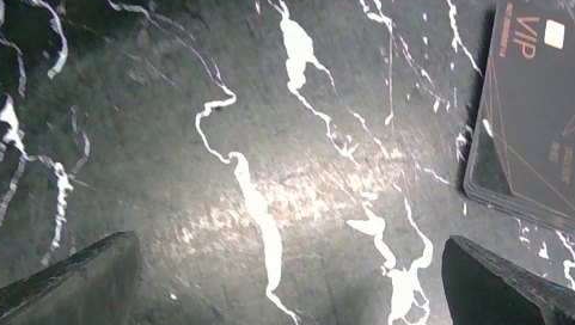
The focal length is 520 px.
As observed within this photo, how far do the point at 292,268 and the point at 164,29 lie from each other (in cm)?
9.7

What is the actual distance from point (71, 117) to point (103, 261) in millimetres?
70

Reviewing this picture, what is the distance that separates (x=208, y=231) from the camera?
17.4 cm

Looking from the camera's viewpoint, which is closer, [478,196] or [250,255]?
[250,255]

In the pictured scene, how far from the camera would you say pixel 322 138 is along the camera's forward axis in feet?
0.624

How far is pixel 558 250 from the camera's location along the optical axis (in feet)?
0.646

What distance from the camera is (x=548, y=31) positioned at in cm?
21.4

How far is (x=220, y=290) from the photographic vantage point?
0.170 m

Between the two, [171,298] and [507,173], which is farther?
[507,173]

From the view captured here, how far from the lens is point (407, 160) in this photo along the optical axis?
19.4 centimetres

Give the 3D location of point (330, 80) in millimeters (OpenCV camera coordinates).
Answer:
(16, -31, 197)

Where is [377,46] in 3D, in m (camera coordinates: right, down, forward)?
(0.035, -0.046, 0.205)

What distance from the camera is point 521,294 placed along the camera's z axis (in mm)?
97

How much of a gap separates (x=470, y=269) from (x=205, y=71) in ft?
0.374

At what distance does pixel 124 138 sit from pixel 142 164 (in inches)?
0.43

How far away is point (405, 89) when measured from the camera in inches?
7.95
